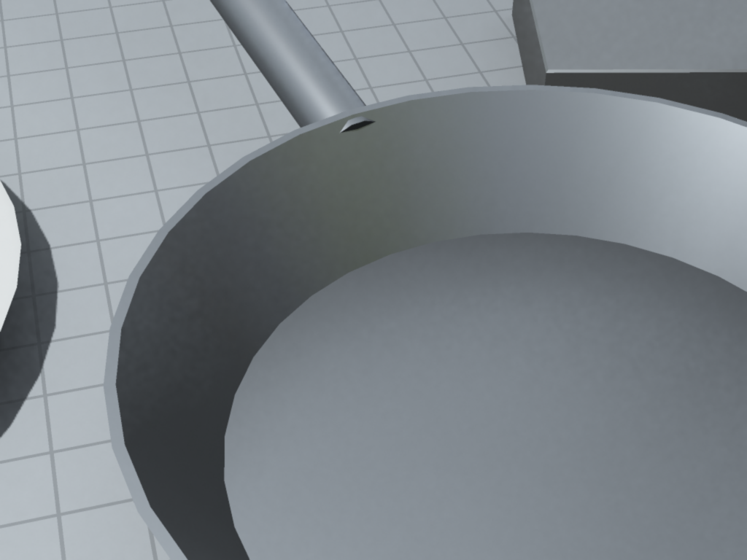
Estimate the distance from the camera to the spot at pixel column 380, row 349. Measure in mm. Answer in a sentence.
Along the camera's viewing axis, the spot at pixel column 380, row 349 is 382 mm out.
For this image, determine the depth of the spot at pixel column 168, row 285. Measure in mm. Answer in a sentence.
Relative to the camera, the spot at pixel column 168, row 285 sits at a depth of 353 mm.
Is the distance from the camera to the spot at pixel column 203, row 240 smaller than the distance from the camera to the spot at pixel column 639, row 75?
Yes
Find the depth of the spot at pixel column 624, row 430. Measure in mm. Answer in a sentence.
The distance from the camera to the spot at pixel column 624, row 430 comes out to 358 mm.
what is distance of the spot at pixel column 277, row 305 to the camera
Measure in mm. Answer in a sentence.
The distance from the camera to the spot at pixel column 277, row 305 is 390 mm.
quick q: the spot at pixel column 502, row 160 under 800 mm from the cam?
Yes
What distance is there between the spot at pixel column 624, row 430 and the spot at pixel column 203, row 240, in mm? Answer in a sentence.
The vector from the spot at pixel column 624, row 430 to the spot at pixel column 203, row 240 has a length of 133 mm.
